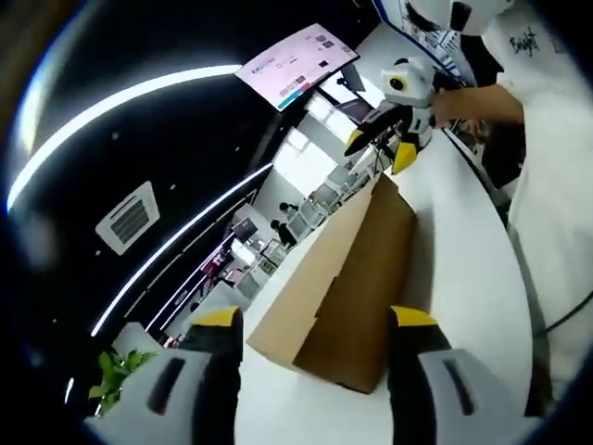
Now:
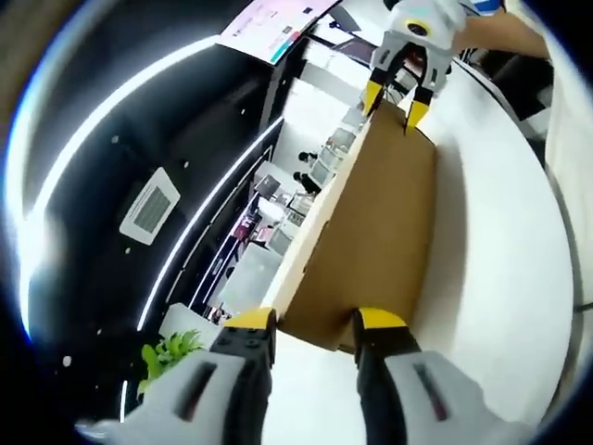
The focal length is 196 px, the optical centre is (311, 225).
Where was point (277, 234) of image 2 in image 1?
[247, 277]
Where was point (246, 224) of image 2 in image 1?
[218, 262]
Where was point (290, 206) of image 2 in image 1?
[263, 253]
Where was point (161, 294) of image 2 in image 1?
[121, 308]
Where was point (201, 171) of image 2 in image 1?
[185, 197]
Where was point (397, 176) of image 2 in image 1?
[377, 236]
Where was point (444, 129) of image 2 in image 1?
[424, 197]
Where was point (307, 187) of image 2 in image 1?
[282, 237]
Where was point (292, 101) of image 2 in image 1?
[284, 149]
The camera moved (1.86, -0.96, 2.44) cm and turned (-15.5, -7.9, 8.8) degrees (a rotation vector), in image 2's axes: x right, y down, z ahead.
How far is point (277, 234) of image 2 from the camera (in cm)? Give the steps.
Match in image 1: (247, 277)
Lens distortion: small
Corrected for the turn = (247, 277) rotated by (15.5, 7.9, -8.8) degrees = (282, 229)
Disparity in x = 282 − 277 = 5 px, too small to triangulate
Depth by eye ≈ 277.6 cm
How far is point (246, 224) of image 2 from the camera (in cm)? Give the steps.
Match in image 1: (218, 262)
Lens distortion: too large to triangulate
Depth by eye ≈ 360.6 cm
